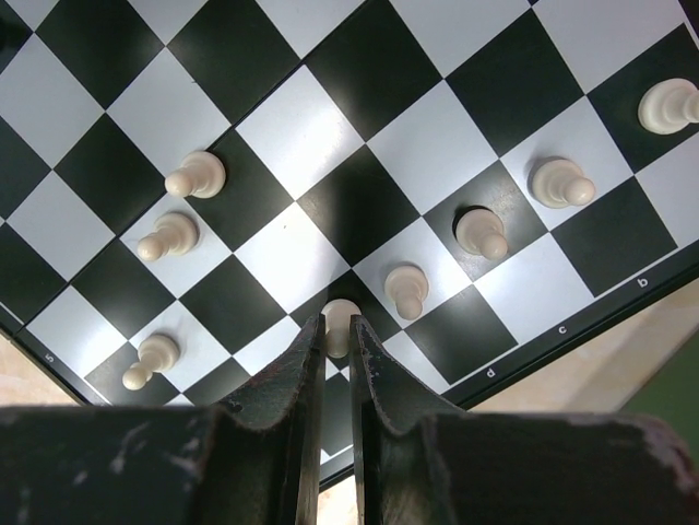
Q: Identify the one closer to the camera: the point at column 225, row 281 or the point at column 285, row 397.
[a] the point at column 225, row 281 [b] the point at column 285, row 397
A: [b] the point at column 285, row 397
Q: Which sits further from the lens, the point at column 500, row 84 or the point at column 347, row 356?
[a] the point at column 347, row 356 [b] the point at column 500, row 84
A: [a] the point at column 347, row 356
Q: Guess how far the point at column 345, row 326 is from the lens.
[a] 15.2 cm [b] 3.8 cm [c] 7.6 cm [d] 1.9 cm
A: [a] 15.2 cm
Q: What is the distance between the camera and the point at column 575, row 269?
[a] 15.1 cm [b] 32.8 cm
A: [a] 15.1 cm
